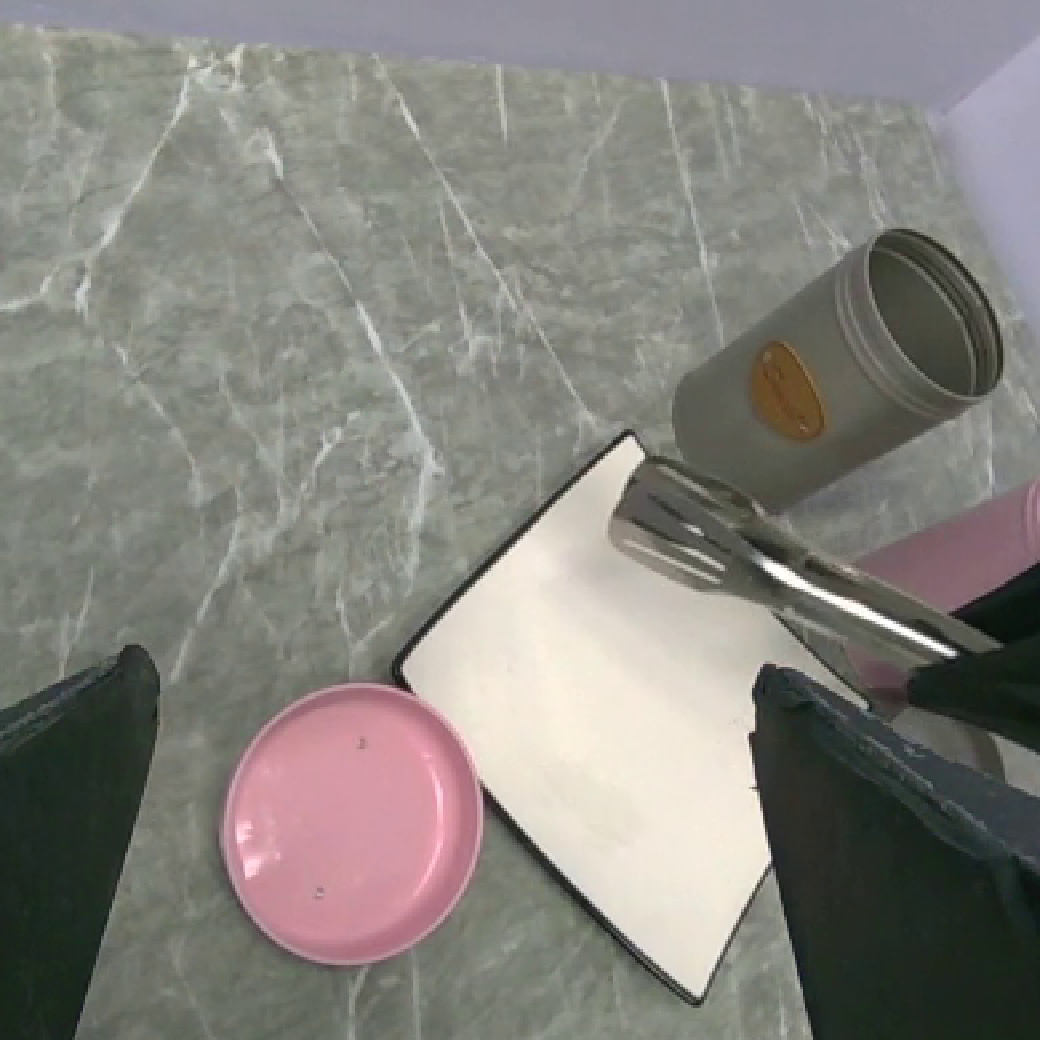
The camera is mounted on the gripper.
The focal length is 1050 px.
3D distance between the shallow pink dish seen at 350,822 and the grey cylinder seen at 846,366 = 33cm
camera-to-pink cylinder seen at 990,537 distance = 56cm
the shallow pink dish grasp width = 11cm
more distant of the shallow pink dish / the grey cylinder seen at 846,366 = the grey cylinder
